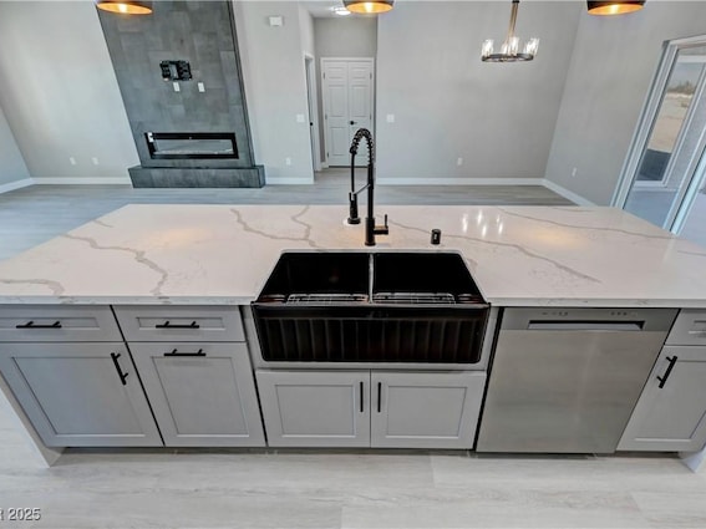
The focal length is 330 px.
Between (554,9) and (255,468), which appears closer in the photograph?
(255,468)

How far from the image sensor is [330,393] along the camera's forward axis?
135cm

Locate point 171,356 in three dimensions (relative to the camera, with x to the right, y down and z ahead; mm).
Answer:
(-685, 350, 1299)

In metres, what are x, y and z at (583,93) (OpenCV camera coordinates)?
(3.46, -2.55, 4.81)

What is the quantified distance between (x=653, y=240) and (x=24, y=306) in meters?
2.54

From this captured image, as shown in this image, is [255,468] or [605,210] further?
[605,210]

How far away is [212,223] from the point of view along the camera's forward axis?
5.84ft

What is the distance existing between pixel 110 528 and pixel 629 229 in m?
2.65

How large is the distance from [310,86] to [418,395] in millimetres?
6695

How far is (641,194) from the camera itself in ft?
14.5

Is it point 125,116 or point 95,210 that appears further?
point 125,116

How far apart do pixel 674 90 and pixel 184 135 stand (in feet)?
22.5

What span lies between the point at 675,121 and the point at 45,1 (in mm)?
8953

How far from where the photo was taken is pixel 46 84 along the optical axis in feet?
19.0

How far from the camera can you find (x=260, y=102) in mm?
5630

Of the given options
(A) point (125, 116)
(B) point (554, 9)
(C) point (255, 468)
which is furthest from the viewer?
(A) point (125, 116)

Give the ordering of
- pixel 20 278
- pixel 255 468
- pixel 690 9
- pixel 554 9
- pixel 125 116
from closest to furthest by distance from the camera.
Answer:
pixel 20 278, pixel 255 468, pixel 690 9, pixel 554 9, pixel 125 116

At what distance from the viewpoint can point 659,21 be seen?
3.49 m

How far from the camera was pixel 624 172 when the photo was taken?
4047 mm

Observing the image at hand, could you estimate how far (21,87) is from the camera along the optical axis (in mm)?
5784

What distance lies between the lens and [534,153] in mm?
5751

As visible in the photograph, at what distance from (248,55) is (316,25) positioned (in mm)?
1872

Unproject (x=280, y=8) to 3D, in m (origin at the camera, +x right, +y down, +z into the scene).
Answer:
(-1.05, -3.81, 5.00)
